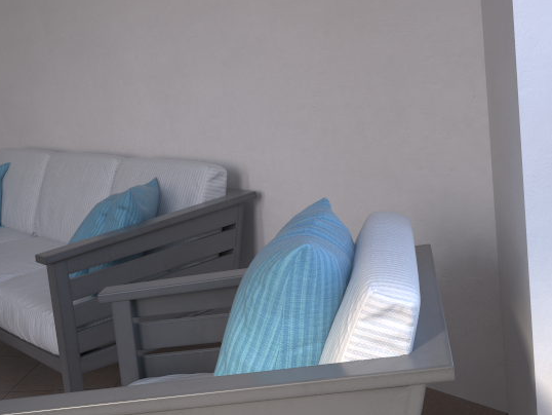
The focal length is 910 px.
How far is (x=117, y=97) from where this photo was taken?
3915 mm

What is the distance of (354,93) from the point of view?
2.74 meters

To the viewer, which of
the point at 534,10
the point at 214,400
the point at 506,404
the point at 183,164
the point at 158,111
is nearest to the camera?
the point at 214,400

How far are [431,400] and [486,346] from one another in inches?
12.1

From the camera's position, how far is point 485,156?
2.40m

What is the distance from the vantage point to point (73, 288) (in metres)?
2.78

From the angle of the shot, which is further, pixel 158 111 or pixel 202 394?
pixel 158 111

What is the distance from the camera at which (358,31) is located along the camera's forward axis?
2.68m

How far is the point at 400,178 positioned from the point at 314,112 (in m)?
0.41

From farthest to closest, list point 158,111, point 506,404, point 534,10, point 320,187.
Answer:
point 158,111 → point 320,187 → point 506,404 → point 534,10

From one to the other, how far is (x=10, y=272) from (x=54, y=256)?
819mm

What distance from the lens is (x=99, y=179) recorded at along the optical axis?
3.70 meters

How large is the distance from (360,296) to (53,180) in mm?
2791

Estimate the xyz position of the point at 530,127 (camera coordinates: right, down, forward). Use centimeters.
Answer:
(49, -15, 178)

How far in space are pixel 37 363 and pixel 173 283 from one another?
163 cm

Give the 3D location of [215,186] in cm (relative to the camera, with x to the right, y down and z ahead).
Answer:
(-21, -7, 314)

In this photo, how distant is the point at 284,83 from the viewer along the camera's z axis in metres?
2.99

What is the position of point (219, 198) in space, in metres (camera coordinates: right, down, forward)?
(-0.20, -0.03, 3.13)

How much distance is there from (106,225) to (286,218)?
2.01 ft

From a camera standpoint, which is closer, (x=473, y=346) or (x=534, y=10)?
(x=534, y=10)

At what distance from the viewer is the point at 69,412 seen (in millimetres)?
1477

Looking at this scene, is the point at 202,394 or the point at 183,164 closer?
the point at 202,394

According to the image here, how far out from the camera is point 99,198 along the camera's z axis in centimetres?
367
